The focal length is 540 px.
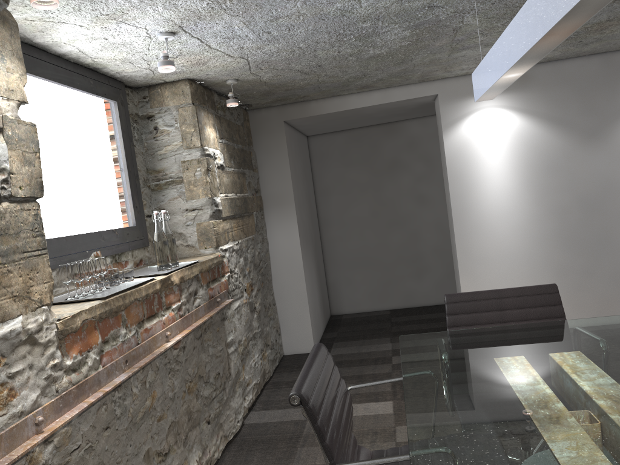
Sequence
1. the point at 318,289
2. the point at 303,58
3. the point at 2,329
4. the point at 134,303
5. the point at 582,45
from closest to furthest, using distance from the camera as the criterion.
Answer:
the point at 2,329 → the point at 134,303 → the point at 303,58 → the point at 582,45 → the point at 318,289

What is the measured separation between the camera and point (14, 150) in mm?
1564

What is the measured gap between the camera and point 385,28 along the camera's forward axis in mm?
2772

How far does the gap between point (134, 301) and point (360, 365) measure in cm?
241

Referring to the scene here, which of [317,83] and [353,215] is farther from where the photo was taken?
[353,215]

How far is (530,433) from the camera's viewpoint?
1.28 m

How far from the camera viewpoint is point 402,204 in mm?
5816

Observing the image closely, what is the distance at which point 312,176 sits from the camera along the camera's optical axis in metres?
5.93

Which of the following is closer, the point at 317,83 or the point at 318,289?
the point at 317,83

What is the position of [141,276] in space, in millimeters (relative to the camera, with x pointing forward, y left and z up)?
(2521, 792, -206)

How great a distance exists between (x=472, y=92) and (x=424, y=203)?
168 centimetres

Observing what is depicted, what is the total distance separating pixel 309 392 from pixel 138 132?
2339 mm

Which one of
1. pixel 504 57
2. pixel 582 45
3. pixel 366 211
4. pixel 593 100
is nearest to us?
pixel 504 57

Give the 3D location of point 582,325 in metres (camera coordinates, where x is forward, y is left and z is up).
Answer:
(2.07, -1.05, -0.36)

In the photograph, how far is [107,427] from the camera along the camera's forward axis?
187cm

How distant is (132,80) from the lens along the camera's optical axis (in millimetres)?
3132

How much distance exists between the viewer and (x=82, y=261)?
2.10 m

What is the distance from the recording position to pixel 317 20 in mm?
2500

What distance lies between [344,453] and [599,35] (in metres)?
3.35

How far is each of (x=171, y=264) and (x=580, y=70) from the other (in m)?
3.49

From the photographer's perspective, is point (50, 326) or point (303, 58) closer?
point (50, 326)

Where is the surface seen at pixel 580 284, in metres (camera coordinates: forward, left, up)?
(4.33, -2.18, -0.42)

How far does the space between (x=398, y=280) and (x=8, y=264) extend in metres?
4.77
